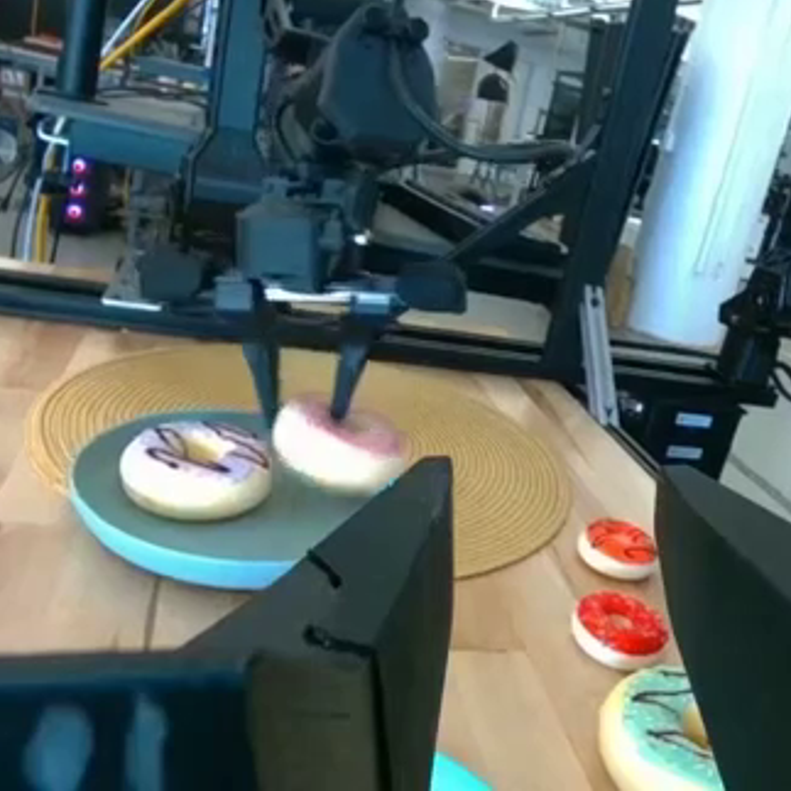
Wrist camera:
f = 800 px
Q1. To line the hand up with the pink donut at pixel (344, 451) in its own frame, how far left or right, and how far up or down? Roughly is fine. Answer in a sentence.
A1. The alignment correction needed for the pink donut at pixel (344, 451) in the gripper's own frame is 9 centimeters left and 13 centimeters down.

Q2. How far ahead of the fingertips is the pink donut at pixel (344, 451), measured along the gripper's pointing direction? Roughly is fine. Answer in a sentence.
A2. The fingertips would draw level with the pink donut at pixel (344, 451) after a forward move of 27 centimeters.

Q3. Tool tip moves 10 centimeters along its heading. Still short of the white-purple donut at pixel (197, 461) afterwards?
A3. yes

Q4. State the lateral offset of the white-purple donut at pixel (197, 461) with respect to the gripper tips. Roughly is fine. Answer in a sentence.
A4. To line the gripper up with the white-purple donut at pixel (197, 461), it needs to move 15 centimeters left.

